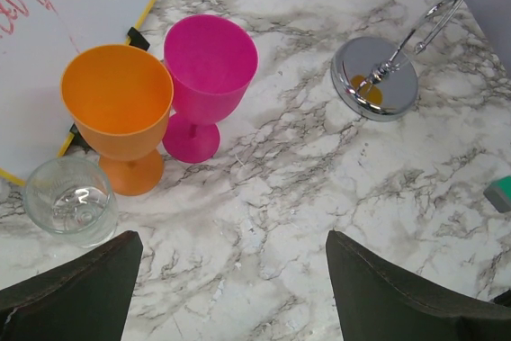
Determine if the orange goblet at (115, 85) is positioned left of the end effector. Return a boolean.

True

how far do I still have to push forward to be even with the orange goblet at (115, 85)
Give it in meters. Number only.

0.197

